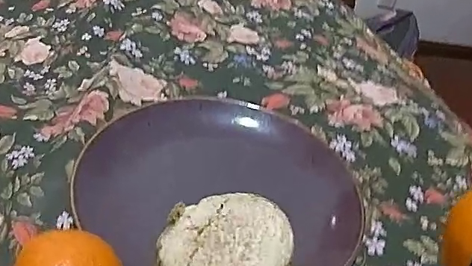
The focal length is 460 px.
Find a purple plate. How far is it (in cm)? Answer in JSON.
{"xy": [169, 152], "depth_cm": 33.8}
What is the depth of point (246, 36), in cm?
53.4
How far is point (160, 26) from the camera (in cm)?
50.0
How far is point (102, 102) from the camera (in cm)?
36.8
